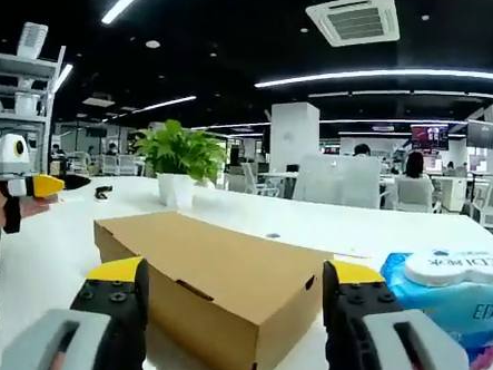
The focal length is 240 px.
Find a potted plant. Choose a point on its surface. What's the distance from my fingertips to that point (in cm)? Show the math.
Where the fingertips would meet: pixel (247, 252), depth ~ 12.8 cm
Potted plant: pixel (183, 155), depth ~ 84.8 cm
Forward = object depth - fingertip depth = 84.8 - 12.8 = 72.0 cm
Right of the fingertips ~ -17.6 cm
Down from the fingertips ~ -6.1 cm
Distance = sqrt(forward**2 + right**2 + down**2) = sqrt(72.0**2 + (-17.6)**2 + (-6.1)**2) = 74.4 cm
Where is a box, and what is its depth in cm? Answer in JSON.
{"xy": [235, 297], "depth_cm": 14.8}
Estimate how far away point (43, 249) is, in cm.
32.8
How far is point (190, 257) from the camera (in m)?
0.219
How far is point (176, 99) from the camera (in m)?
5.332
